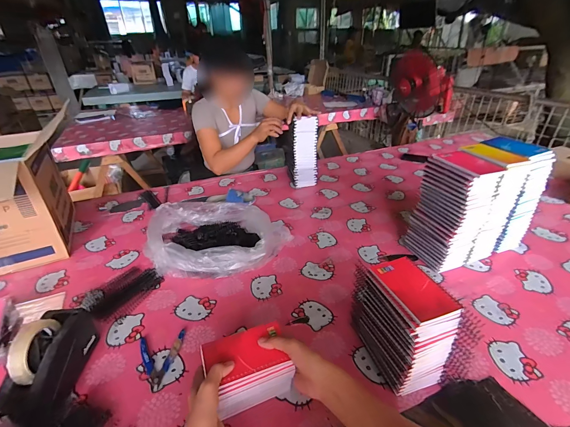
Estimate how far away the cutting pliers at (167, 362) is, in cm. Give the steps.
Edges: (184, 328), (156, 389)
Actual size parallel to the image plane ≈ 12.8 cm
Size in the image = √((184 − 156)² + (389 − 328)²) = 67 px
Focal length ≈ 300 px
Distance = focal length × actual size / size in the image = 300 × 12.8 / 67 = 57.3 cm
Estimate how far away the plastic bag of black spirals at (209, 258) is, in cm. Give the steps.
Edges: (146, 237), (292, 237)
Actual size parallel to the image plane ≈ 41.7 cm
Size in the image = 292 − 146 = 146 px
Distance = focal length × actual size / size in the image = 300 × 41.7 / 146 = 85.7 cm
